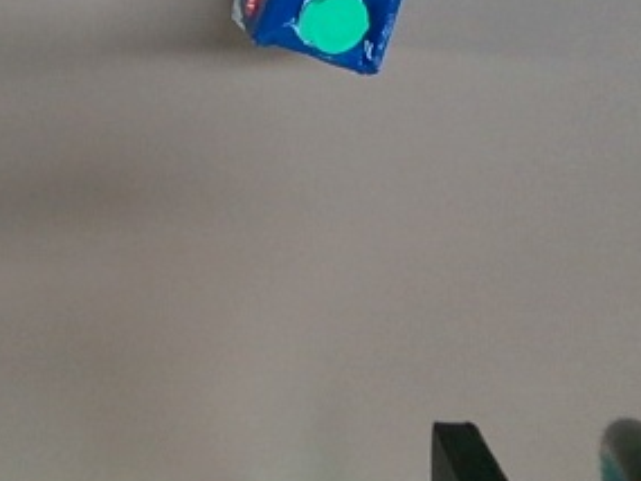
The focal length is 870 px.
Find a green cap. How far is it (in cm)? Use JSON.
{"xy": [333, 19], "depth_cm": 41.8}
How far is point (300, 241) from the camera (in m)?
0.661
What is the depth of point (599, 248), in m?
0.670
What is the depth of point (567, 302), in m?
0.681
